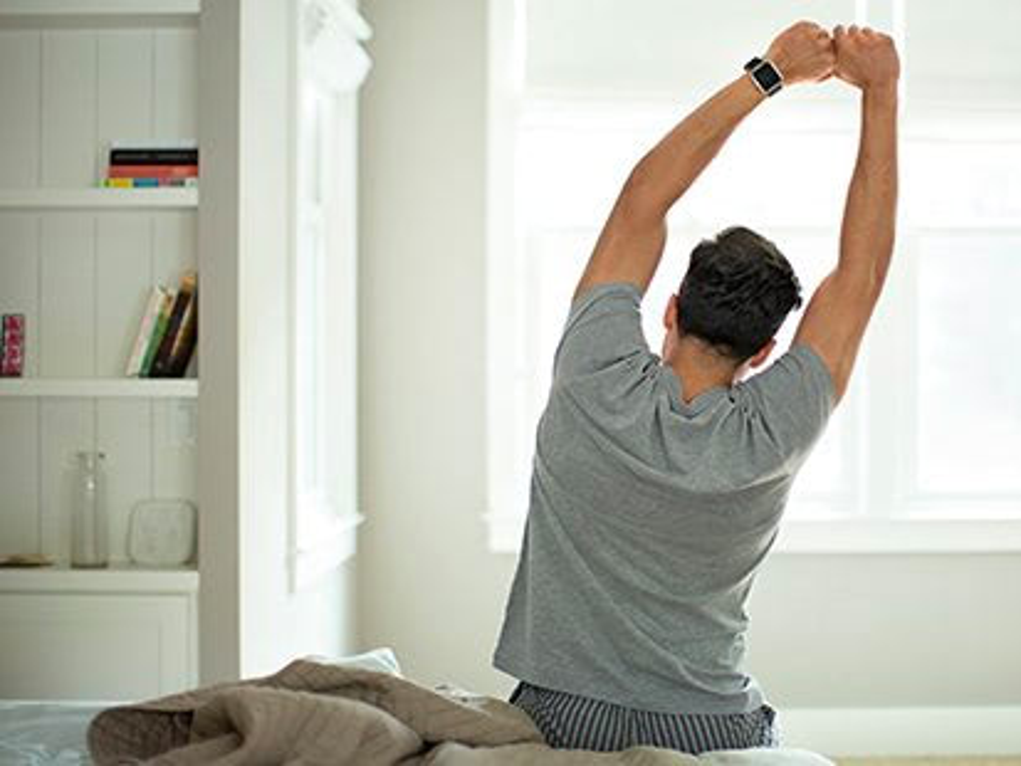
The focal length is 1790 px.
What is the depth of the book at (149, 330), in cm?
393.2
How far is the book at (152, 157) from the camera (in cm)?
393.0
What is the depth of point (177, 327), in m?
3.945
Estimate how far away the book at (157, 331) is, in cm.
393.6
